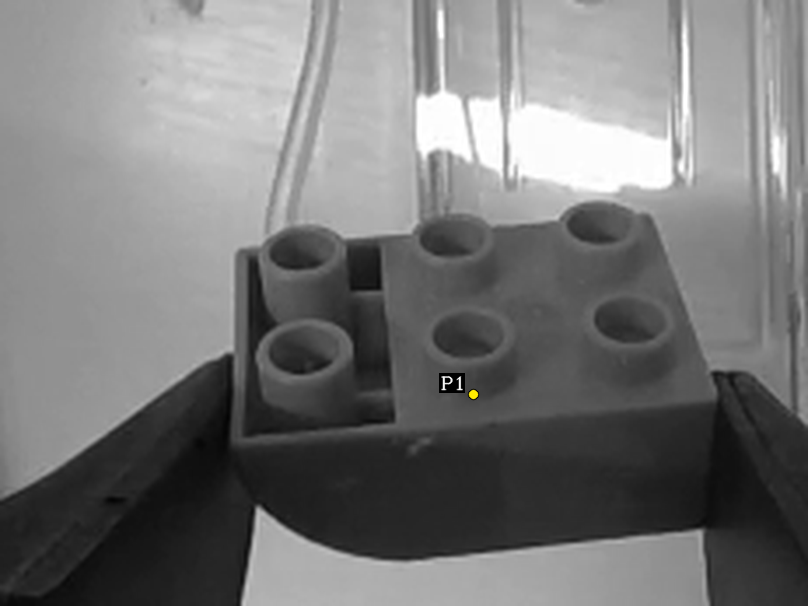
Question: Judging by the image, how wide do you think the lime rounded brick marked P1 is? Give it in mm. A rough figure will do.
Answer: 46 mm

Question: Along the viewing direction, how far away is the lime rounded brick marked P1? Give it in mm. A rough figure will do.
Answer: 132 mm

